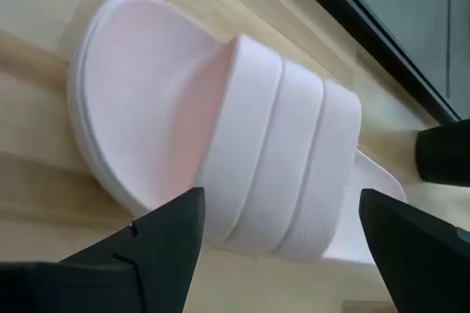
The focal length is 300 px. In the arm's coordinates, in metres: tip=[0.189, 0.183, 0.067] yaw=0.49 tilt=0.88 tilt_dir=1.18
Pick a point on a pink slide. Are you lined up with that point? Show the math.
Pink slide: at (226, 168)
Spot straight below the gripper: (245, 200)
Offset right in the picture ≈ -0.010 m
Offset up in the picture ≈ 0.013 m
Picture right, in the arm's axes = (cos(yaw), sin(yaw)) = (cos(0.49), sin(0.49)) = (0.882, 0.471)
Picture up, in the arm's axes = (-sin(yaw), cos(yaw)) = (-0.471, 0.882)
Move = offset right × picture right + offset up × picture up = -0.010 × (0.882, 0.471) + 0.013 × (-0.471, 0.882) = (-0.015, 0.007) m
New position = tip + move = (0.189, 0.183) + (-0.015, 0.007) = (0.174, 0.190) m
Length of the move = √((-0.015)² + 0.007²) = 0.017 m
Lined up (within 0.02 m)? 0.017 < 0.02, so yes
